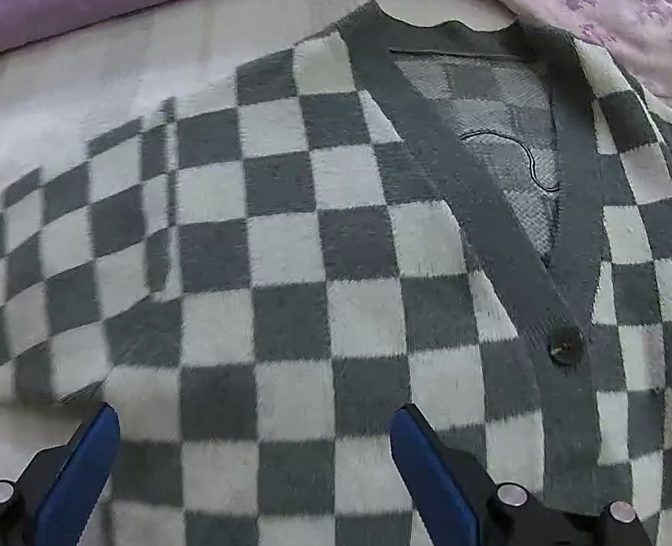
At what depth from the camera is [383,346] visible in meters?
0.261

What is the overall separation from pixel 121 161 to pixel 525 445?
36.0cm

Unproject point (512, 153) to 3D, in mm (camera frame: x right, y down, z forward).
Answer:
(143, -94, 307)

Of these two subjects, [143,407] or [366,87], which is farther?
[366,87]

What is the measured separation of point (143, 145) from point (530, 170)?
309mm

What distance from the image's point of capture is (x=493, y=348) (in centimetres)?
25.5

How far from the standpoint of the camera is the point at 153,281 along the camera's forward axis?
0.888 ft

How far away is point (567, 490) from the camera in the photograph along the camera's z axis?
0.218m

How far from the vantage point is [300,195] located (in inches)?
11.59

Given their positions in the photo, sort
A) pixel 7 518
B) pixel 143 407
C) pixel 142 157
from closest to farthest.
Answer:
1. pixel 7 518
2. pixel 143 407
3. pixel 142 157

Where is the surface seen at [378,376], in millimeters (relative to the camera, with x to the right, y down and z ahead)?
(27, 62, 254)

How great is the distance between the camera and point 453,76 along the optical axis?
331mm

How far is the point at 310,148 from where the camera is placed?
30.7 cm

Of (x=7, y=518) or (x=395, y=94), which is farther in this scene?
(x=395, y=94)

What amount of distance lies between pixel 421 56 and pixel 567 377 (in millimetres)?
279

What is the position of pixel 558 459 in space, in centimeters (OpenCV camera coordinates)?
(14.8, 11.3, 22.6)

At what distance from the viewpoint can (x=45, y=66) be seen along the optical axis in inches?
14.08

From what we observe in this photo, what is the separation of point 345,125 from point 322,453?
23.2cm

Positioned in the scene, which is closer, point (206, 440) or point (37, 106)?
point (206, 440)

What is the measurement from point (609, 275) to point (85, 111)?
18.47 inches

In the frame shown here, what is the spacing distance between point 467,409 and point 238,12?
0.404 meters

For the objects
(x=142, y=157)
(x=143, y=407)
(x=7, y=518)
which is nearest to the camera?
(x=7, y=518)

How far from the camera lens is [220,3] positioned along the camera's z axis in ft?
1.211
